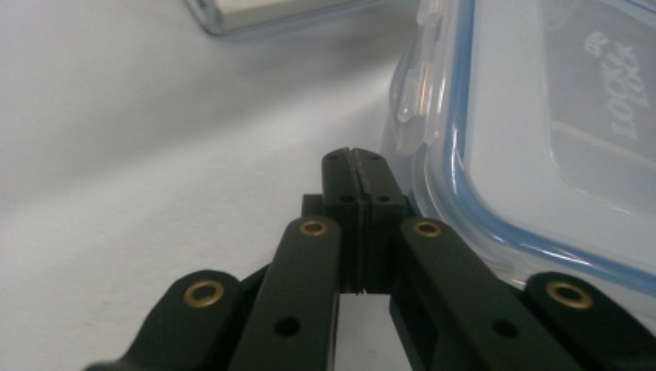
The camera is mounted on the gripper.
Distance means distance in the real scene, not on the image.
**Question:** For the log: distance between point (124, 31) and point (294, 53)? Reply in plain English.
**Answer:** The distance is about 7.5 centimeters.

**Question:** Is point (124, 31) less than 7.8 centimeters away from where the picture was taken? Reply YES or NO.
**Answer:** NO.

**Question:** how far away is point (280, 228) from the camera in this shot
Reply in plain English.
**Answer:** About 12.6 centimeters from the camera.

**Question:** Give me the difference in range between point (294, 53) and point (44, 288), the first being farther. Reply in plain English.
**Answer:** I'd say 6.4 centimeters.

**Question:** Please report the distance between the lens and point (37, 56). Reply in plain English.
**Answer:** It's 13.0 centimeters away.

